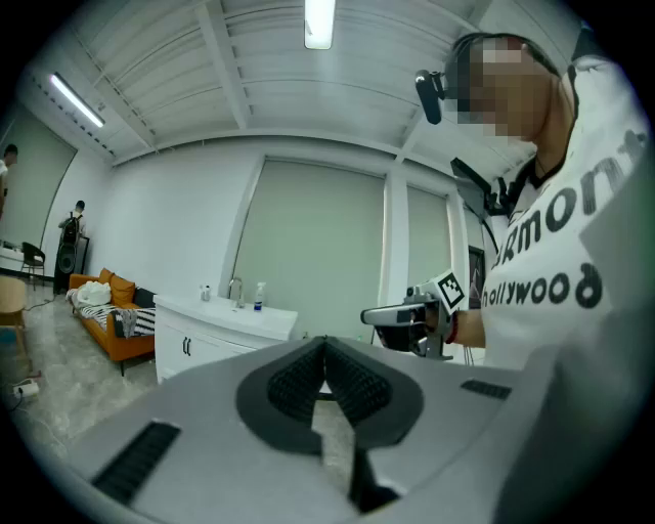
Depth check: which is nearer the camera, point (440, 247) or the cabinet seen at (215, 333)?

I'd say the cabinet seen at (215, 333).

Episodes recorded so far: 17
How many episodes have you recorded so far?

I have recorded 17 episodes so far.

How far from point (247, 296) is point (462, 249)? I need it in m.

Just about 2.51 m.

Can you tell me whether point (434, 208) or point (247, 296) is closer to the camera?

Point (247, 296) is in front.

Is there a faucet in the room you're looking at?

Yes, there is.

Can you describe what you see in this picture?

A fisheye view over a gripper's dark ridged jaws shows a person in a white printed top using a hand-held device in a bright room with an orange sofa and a white sink cabinet.

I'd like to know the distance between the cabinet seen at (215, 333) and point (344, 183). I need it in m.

Around 1.86 m.

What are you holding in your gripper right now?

Nothing that I can see.

